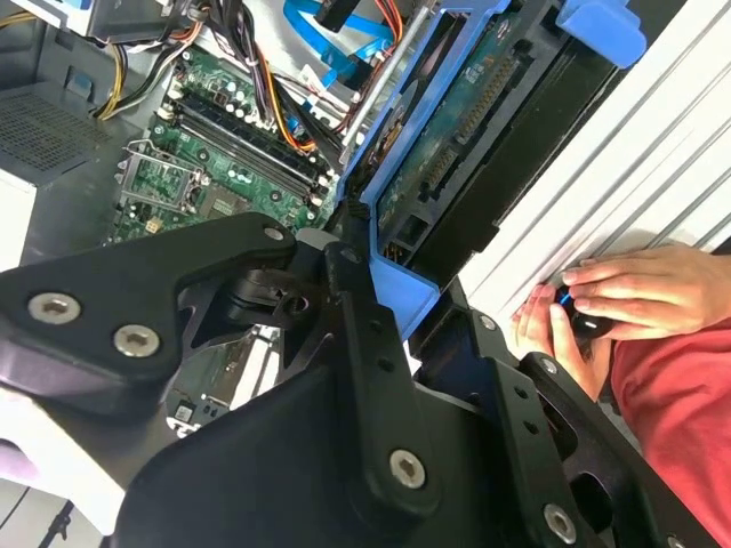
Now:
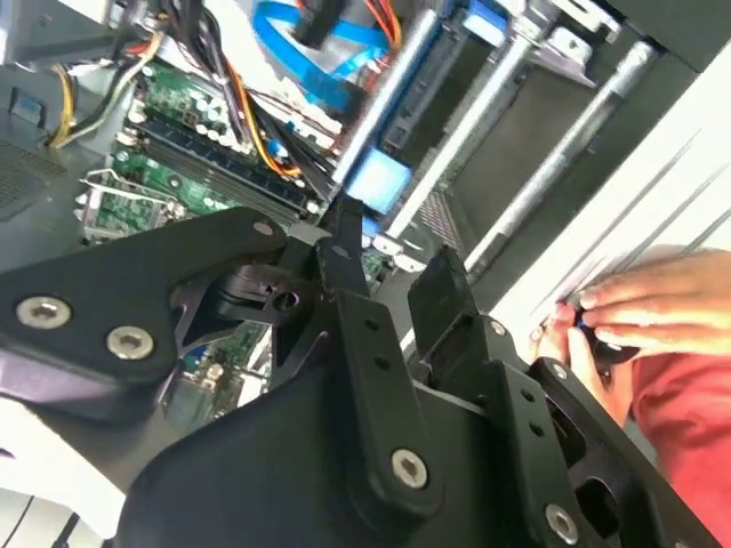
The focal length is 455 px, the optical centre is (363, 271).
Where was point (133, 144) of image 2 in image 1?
[169, 118]
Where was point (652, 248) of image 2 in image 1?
[627, 234]
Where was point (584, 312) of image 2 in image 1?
[565, 288]
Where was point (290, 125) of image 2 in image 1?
[307, 105]
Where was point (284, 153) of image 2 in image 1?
[301, 130]
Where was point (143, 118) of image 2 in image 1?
[180, 95]
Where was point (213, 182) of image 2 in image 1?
[236, 155]
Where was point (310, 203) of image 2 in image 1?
[320, 177]
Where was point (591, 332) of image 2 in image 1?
[570, 305]
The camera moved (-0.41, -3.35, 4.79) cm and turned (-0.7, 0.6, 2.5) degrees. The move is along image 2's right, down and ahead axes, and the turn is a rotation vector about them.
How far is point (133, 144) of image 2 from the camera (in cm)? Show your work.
In image 1: (169, 118)
Lens distortion: small
Without the rotation = (169, 118) rotated by (0.7, -0.6, -2.5) degrees = (156, 120)
Shift in y = 120 - 144 = -24 px
Pixels from centre = 120 - 271 = -151 px
Depth = (focal length * move down - pixels from centre * move ahead) / shift = (455 * (-3.35) - (-151) * 4.79) / (-24) = (-1524.25 - (-723.29)) / (-24) = -800.96 / (-24) = 33.4 cm
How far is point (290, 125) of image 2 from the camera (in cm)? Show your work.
In image 1: (307, 105)
Lens distortion: small
Without the rotation = (307, 105) rotated by (0.7, -0.6, -2.5) degrees = (295, 101)
Shift in y = 101 - 125 = -24 px
Pixels from centre = 101 - 271 = -170 px
Depth = (focal length * move down - pixels from centre * move ahead) / shift = (455 * (-3.35) - (-170) * 4.79) / (-24) = (-1524.25 - (-814.3)) / (-24) = -709.95 / (-24) = 29.6 cm
